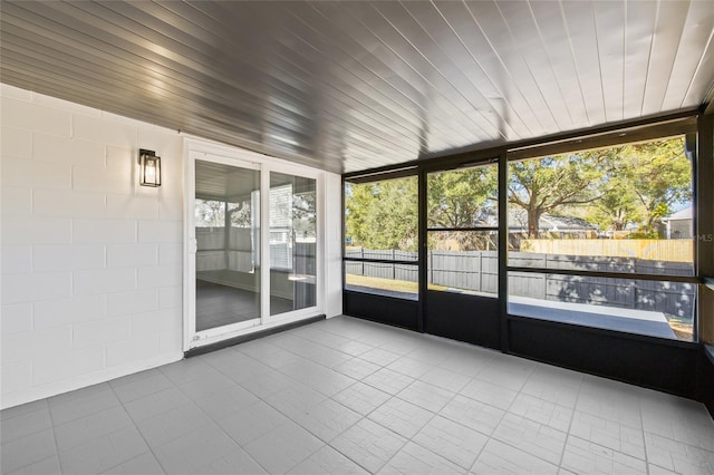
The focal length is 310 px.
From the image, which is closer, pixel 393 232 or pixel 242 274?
pixel 242 274

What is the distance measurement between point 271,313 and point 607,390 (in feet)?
12.4

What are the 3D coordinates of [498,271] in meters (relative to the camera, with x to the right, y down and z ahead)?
(1.69, 0.41, 3.68)

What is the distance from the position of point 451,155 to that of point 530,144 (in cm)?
94

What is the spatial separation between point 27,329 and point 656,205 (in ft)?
17.9

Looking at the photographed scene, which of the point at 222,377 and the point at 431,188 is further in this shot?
the point at 431,188

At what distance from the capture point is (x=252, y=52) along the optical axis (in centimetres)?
181

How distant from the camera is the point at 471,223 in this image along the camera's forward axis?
394cm

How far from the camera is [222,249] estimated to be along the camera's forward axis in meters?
3.81

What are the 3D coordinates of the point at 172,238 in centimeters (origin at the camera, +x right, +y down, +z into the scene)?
(-197, 1, 327)

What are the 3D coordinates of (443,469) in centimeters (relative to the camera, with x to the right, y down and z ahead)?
(51, 136, 179)

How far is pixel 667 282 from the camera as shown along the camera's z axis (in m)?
2.78

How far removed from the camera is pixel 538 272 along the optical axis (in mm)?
3434

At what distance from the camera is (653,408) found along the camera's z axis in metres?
2.44

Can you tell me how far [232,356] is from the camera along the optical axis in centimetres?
345

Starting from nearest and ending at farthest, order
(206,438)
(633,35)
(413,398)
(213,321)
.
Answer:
(633,35), (206,438), (413,398), (213,321)

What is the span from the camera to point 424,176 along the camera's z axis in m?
4.35

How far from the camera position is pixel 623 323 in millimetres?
2992

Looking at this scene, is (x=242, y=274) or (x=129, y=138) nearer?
(x=129, y=138)

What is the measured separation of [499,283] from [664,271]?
4.65ft

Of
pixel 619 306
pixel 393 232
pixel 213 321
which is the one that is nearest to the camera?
pixel 619 306

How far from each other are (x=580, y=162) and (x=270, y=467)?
3824mm

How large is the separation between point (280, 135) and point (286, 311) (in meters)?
2.51
